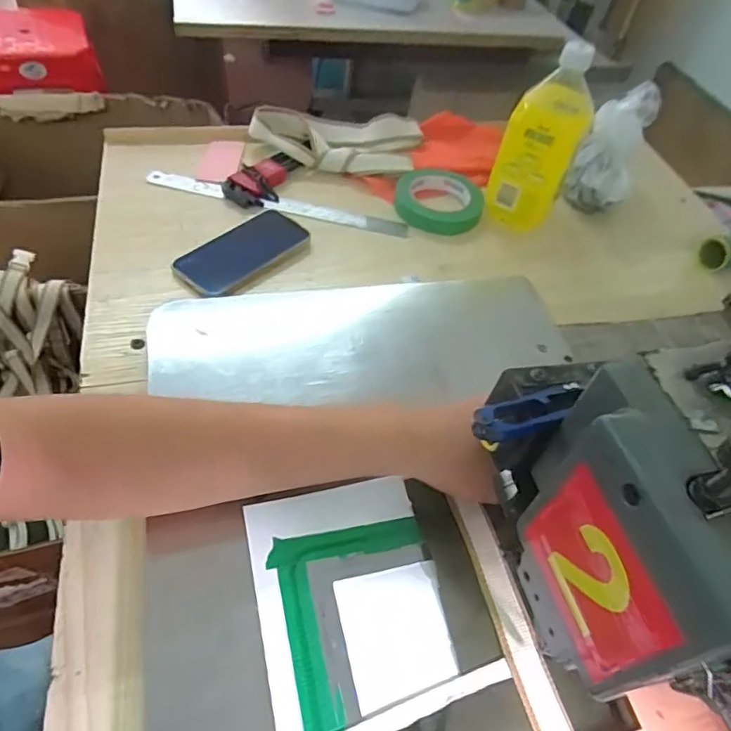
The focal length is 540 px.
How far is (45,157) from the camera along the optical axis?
4.187 feet

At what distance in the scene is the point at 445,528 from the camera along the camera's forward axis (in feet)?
1.318

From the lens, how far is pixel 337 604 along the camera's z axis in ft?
1.196

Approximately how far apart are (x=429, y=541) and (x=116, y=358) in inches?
12.54

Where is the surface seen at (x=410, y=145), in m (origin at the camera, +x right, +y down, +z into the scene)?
(0.065, -0.315, 0.769)

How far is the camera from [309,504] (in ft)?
1.332

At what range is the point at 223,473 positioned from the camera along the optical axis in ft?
1.193

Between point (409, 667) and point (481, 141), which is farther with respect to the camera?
point (481, 141)

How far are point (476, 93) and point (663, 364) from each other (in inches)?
55.57

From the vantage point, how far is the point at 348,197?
0.684 meters

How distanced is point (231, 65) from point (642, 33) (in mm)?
1690

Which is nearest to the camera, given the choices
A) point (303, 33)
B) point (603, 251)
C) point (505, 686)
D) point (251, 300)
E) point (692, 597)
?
point (692, 597)

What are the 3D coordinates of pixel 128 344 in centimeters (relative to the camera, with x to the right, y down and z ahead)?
(-22.0, -1.9, 49.8)

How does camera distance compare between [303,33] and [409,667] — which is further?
[303,33]

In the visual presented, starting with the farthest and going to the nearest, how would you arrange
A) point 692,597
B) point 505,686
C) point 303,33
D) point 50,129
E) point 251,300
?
point 50,129, point 303,33, point 251,300, point 505,686, point 692,597

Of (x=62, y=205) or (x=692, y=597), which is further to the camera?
(x=62, y=205)

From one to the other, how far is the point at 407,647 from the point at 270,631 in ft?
0.297

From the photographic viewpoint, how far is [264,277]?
0.574 meters

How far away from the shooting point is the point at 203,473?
0.360m

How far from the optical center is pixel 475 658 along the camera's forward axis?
349 mm

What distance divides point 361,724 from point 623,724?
6.18 inches

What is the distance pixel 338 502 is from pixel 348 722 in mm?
142

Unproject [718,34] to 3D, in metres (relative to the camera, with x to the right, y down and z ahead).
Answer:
(0.853, -0.800, 1.295)
